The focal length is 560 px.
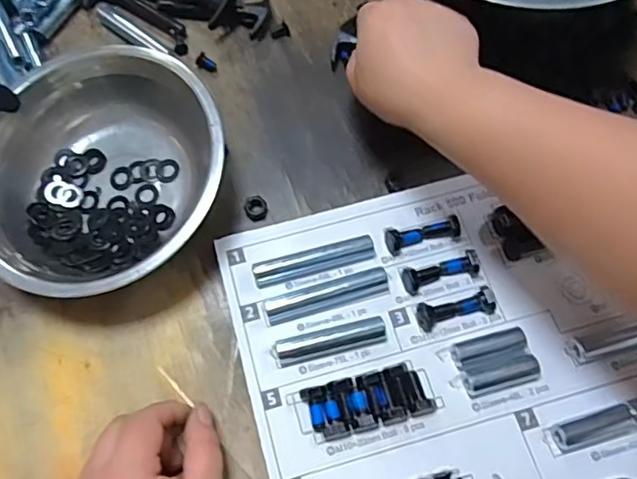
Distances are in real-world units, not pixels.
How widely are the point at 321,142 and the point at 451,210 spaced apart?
116 mm

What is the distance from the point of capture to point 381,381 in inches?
14.81

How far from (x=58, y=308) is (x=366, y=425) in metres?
0.23

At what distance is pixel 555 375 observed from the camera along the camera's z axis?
1.280 feet

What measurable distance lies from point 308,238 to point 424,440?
15.6 centimetres

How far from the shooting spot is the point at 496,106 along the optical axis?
330 mm

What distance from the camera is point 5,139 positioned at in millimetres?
397

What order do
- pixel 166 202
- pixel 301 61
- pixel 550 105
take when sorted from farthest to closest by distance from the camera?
pixel 301 61
pixel 166 202
pixel 550 105

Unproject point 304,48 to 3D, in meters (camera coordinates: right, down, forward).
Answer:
(-0.013, -0.169, 0.486)

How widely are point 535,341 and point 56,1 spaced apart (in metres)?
0.48

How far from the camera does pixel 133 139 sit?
17.13 inches

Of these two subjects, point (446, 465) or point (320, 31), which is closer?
point (446, 465)

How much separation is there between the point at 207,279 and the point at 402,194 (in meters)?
0.16

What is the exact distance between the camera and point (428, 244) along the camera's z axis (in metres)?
0.42

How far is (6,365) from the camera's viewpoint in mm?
385

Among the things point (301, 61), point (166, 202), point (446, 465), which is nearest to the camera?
point (446, 465)

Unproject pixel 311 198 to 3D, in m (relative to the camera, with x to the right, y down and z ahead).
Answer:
(-0.006, -0.032, 0.434)

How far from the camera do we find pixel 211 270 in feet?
1.34

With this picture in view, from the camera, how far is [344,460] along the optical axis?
36.7 cm

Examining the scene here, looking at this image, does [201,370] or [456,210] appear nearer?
[201,370]

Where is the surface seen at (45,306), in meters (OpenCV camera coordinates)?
(-0.199, 0.049, 0.401)

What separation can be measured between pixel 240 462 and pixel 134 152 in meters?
0.24

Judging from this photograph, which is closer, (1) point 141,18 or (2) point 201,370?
(2) point 201,370
